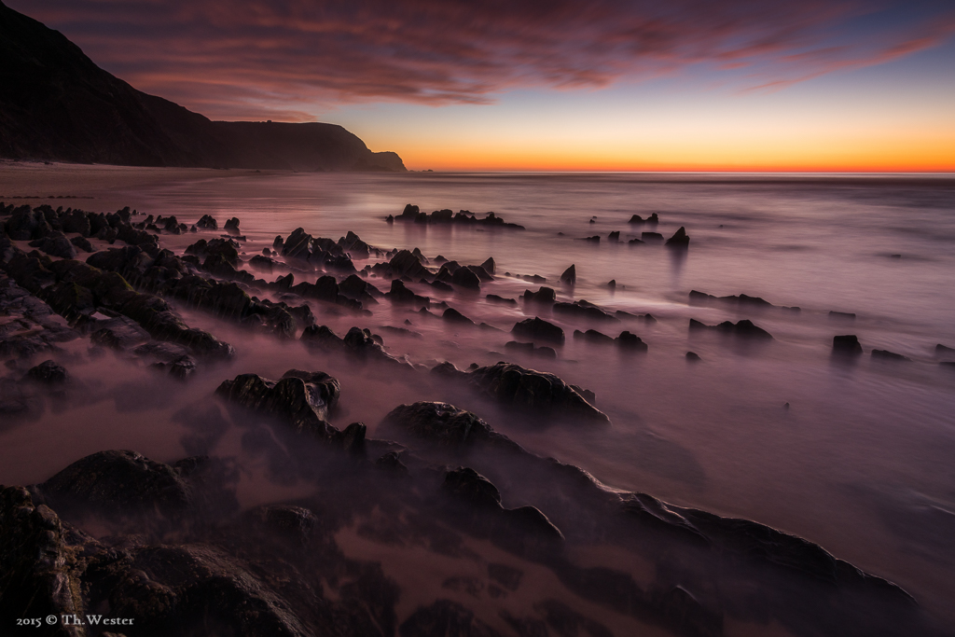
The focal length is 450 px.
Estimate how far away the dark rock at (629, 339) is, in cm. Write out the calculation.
Endpoints: (618, 335), (646, 351)
Physical span ≈ 32.8 cm
Apparent span = sqrt((646 - 618)^2 + (351 - 335)^2) = 32 px
Depth = focal length * physical span / apparent span = 450 * 32.8 / 32 = 461.2 cm
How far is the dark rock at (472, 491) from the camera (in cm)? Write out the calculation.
Endpoints: (443, 481), (502, 508)
Physical span ≈ 32.3 cm
Apparent span = sqrt((502 - 443)^2 + (508 - 481)^2) = 65 px
Depth = focal length * physical span / apparent span = 450 * 32.3 / 65 = 223.6 cm
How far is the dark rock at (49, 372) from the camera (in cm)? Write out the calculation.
Endpoints: (29, 369), (67, 379)
Physical span ≈ 26.5 cm
Apparent span = sqrt((67 - 29)^2 + (379 - 369)^2) = 39 px
Depth = focal length * physical span / apparent span = 450 * 26.5 / 39 = 305.8 cm
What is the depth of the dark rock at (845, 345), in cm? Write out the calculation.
Endpoints: (832, 345), (861, 345)
Physical span ≈ 30.8 cm
Apparent span = 861 - 832 = 29 px
Depth = focal length * physical span / apparent span = 450 * 30.8 / 29 = 477.9 cm
